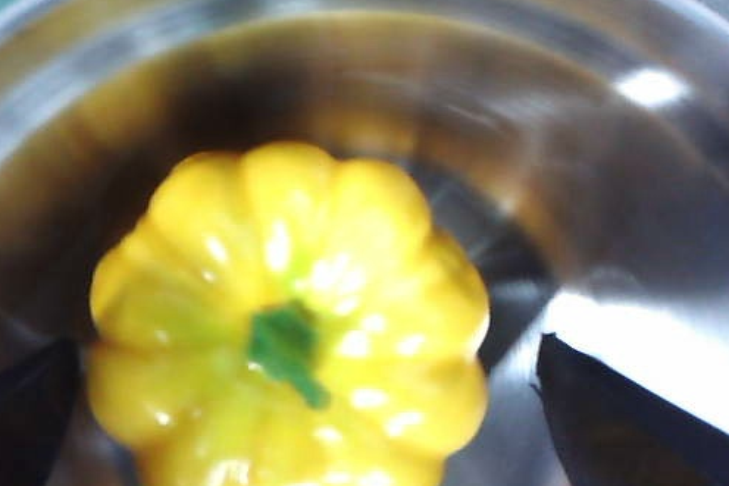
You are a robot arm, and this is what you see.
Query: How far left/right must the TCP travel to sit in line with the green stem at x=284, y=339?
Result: Left by 0.5 cm
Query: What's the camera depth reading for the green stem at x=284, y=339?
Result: Roughly 10.9 cm
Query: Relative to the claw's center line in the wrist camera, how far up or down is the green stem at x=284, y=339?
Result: Up by 1.1 cm
